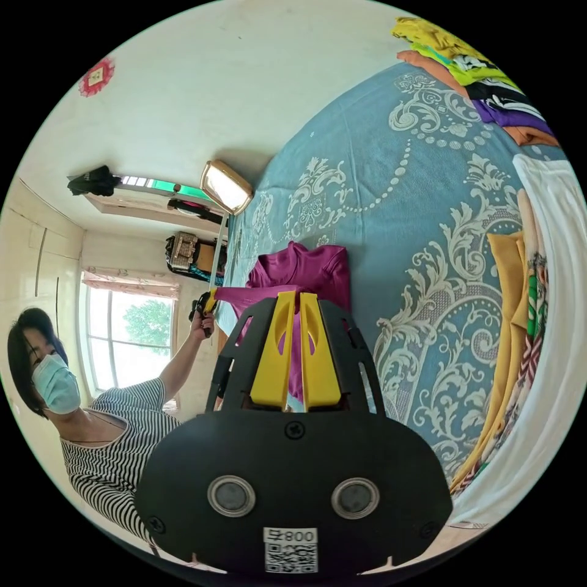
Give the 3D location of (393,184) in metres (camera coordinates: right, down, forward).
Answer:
(0.178, -0.207, 0.242)

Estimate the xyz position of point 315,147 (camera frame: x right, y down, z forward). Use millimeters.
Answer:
(69, -521, 456)

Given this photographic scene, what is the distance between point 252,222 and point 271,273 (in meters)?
0.496

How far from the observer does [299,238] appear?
48.6 centimetres

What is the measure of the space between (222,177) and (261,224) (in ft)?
1.734

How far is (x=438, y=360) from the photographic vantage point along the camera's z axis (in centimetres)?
16.5

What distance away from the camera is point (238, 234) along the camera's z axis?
1.131 m

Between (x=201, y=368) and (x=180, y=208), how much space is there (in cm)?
333.4

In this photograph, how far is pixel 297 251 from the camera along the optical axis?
1.448ft

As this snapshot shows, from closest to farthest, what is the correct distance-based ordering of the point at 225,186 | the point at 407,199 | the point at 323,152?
the point at 407,199 < the point at 323,152 < the point at 225,186

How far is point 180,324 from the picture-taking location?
3.006 m

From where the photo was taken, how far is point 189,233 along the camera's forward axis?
226.2cm

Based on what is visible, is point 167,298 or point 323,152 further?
point 167,298

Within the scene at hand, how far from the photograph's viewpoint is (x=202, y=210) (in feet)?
4.146

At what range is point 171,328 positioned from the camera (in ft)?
9.714

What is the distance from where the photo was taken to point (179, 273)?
249.4 cm

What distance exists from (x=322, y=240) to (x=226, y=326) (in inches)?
35.49

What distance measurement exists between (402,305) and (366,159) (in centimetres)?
32.9

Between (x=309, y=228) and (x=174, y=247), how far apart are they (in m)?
2.579

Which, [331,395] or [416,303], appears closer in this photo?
[331,395]

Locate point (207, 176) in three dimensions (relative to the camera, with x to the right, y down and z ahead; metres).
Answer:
(-0.607, -0.829, 0.908)

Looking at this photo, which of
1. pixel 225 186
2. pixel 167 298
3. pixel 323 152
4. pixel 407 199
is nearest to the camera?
pixel 407 199

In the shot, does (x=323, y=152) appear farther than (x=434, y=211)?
Yes
